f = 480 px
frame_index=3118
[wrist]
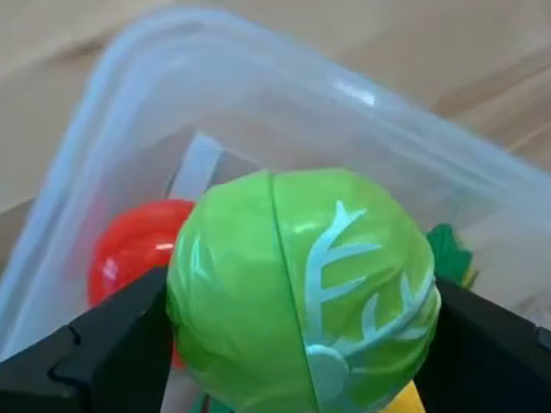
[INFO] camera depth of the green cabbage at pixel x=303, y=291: 0.077 metres
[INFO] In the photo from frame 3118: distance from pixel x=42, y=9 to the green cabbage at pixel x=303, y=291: 0.158 metres
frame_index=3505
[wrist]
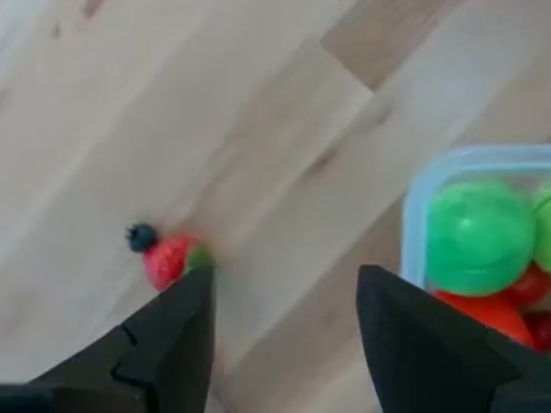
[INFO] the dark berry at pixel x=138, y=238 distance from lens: 0.252 metres
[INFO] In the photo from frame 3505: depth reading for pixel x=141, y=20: 0.248 metres
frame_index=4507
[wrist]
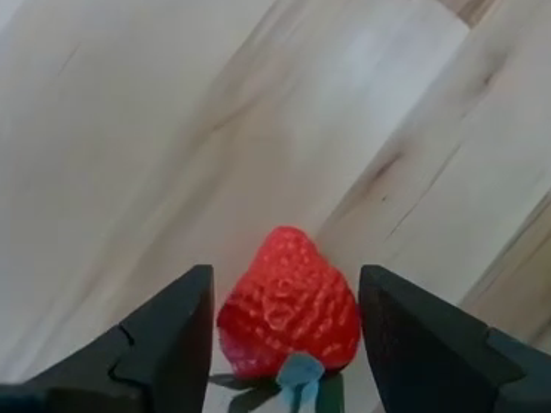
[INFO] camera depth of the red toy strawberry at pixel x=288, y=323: 0.106 metres
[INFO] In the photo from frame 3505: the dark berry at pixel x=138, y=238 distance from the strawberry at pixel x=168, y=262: 0.026 metres
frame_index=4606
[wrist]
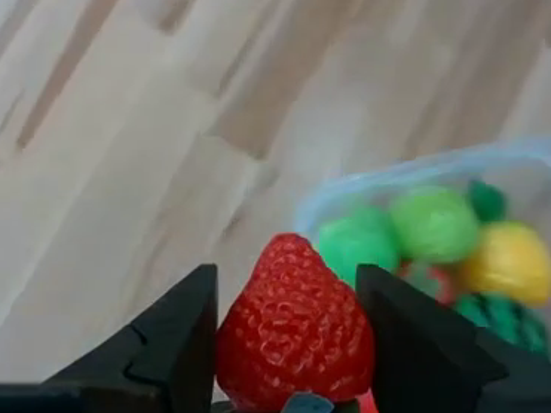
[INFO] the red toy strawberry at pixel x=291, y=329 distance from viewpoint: 0.089 metres
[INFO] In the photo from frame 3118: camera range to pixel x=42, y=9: 0.173 metres
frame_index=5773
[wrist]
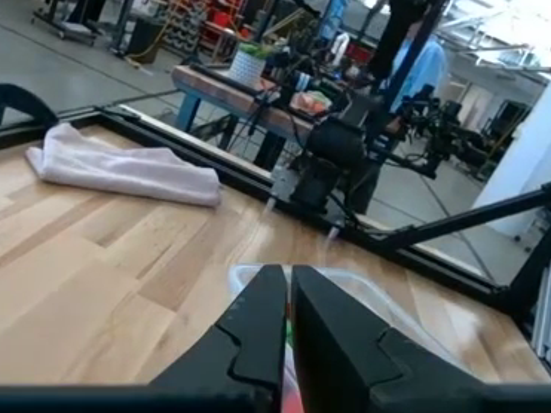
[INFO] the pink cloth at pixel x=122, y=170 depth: 0.611 metres
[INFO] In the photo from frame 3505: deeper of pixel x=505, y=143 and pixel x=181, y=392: pixel x=505, y=143
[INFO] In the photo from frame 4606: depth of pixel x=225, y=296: 0.313 metres
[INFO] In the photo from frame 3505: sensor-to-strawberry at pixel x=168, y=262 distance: 0.238 metres
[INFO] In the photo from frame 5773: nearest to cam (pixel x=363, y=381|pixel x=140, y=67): pixel x=363, y=381
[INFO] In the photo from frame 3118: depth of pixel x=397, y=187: 0.206 metres
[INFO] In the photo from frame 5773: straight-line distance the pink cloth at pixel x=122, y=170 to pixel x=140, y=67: 5.004 metres
